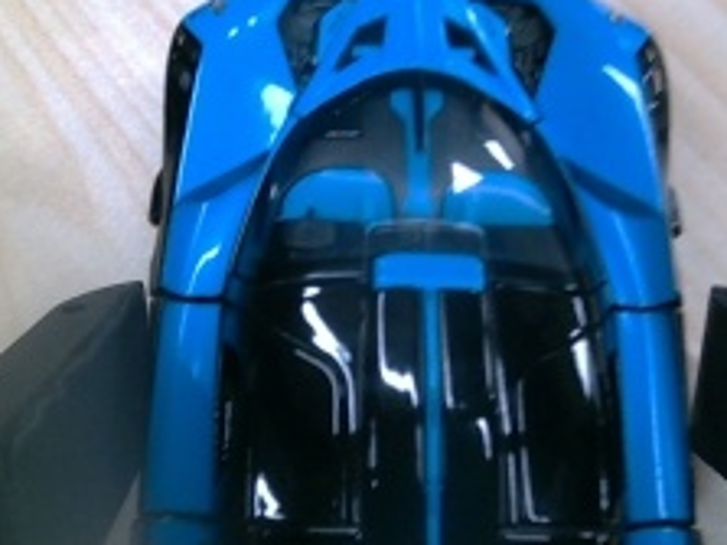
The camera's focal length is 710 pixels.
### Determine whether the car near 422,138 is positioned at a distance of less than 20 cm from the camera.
yes

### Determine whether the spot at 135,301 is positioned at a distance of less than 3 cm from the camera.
no

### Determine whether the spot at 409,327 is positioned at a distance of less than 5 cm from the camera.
no

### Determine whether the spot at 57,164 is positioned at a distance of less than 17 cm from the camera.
yes

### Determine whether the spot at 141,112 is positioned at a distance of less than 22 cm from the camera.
yes

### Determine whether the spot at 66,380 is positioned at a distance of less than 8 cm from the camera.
yes

